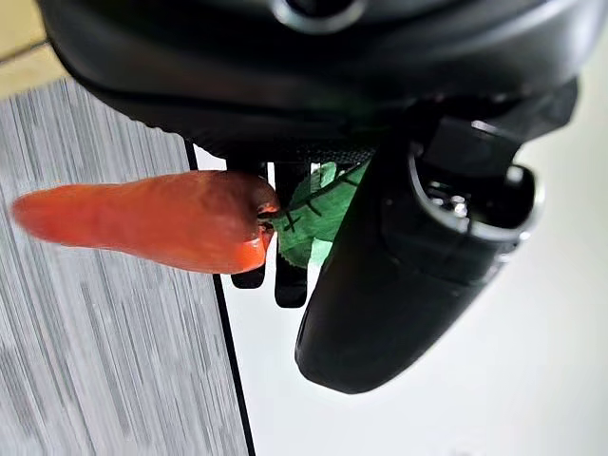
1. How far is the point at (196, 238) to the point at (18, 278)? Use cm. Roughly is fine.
That's roughly 92 centimetres.
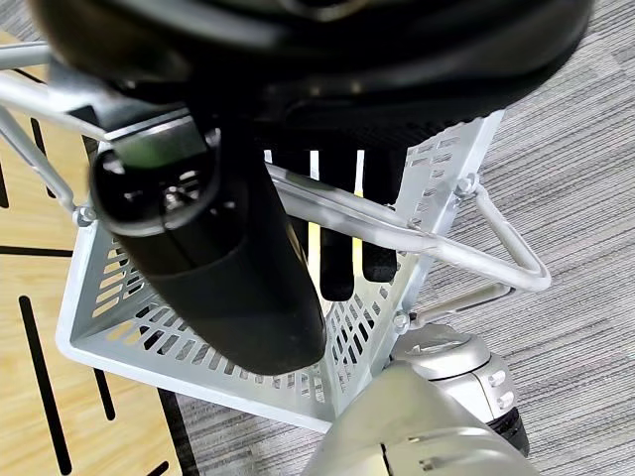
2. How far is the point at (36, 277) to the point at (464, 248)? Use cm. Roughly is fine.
That's roughly 71 centimetres.
